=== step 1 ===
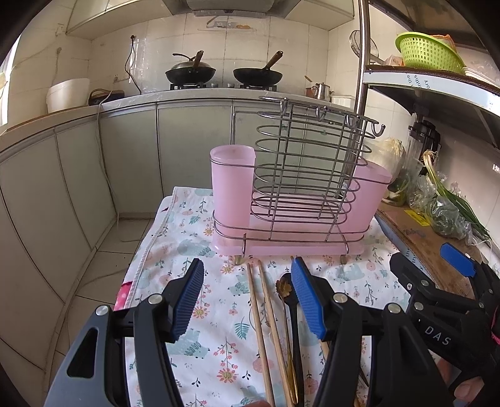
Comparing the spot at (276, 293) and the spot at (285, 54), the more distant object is the spot at (285, 54).
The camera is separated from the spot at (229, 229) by two hundred eighty-six millimetres.
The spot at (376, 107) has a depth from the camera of seven hundred seventy-six millimetres.
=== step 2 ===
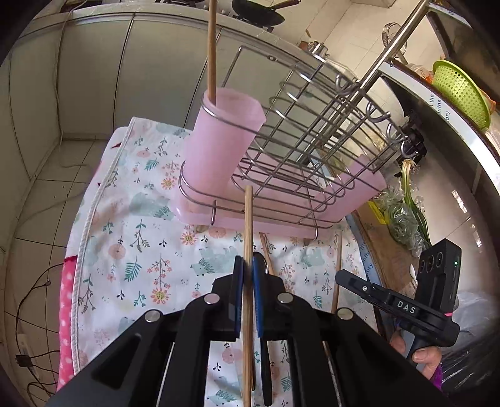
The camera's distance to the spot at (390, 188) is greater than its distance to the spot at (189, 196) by two hundred fifty-three millimetres.
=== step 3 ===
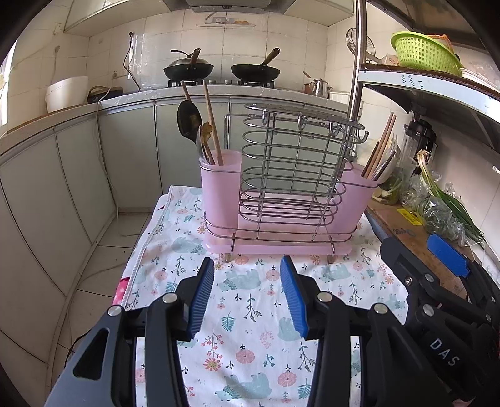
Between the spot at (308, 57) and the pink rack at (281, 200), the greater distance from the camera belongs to the spot at (308, 57).
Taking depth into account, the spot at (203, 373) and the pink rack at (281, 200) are three hundred thirty-nine millimetres apart.
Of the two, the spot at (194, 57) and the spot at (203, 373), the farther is the spot at (194, 57).
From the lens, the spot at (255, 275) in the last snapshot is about two hundred ninety-five millimetres away.
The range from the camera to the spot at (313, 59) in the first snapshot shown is one thousand one hundred eighteen millimetres.
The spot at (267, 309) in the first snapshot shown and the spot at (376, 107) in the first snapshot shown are one thousand one hundred thirty-three millimetres apart.
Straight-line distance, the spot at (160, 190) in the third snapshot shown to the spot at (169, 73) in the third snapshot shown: seven hundred thirty-nine millimetres.
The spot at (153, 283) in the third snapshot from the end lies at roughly two hundred forty-two millimetres from the camera.
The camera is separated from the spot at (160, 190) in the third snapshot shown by one thousand sixty-nine millimetres.
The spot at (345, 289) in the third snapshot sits two hundred seventy-five millimetres from the camera.
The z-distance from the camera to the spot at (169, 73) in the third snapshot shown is eight hundred fifty-eight millimetres.
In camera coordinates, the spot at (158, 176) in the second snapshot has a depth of two hundred sixty-seven millimetres.
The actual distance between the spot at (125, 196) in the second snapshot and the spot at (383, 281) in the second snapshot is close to five hundred twenty millimetres.
